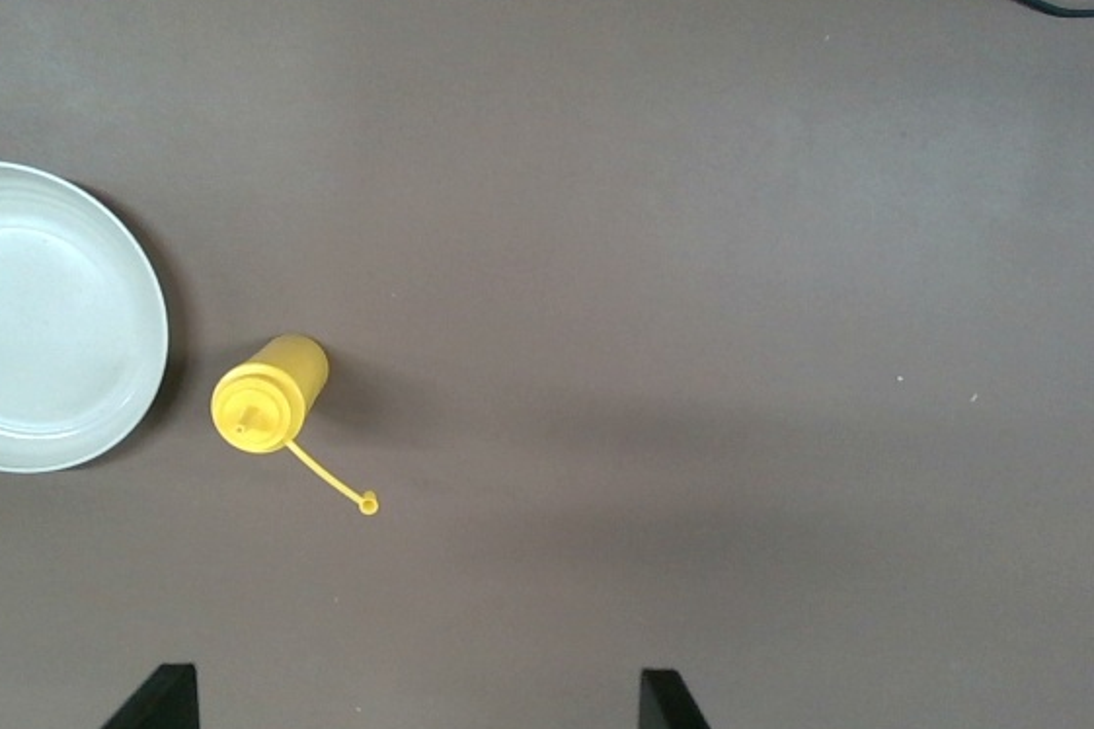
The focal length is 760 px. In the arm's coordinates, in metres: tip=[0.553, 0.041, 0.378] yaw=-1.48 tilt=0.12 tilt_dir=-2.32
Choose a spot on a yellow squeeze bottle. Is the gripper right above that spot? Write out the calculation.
Yellow squeeze bottle: at (264, 398)
Spot straight below the gripper: (410, 387)
Gap right in the picture ≈ -0.073 m
Gap up in the picture ≈ 0.022 m
Picture right, in the arm's axes = (cos(yaw), sin(yaw)) = (cos(-1.48), sin(-1.48)) = (0.091, -0.996)
Picture up, in the arm's axes = (-sin(yaw), cos(yaw)) = (0.996, 0.091)
Move = gap right × picture right + gap up × picture up = -0.073 × (0.091, -0.996) + 0.022 × (0.996, 0.091) = (0.015, 0.075) m
New position = tip + move = (0.553, 0.041) + (0.015, 0.075) = (0.568, 0.116) m
Length of the move = √(0.015² + 0.075²) = 0.076 m
Lined up (within 0.02 m)? 0.076 ≥ 0.02, so no
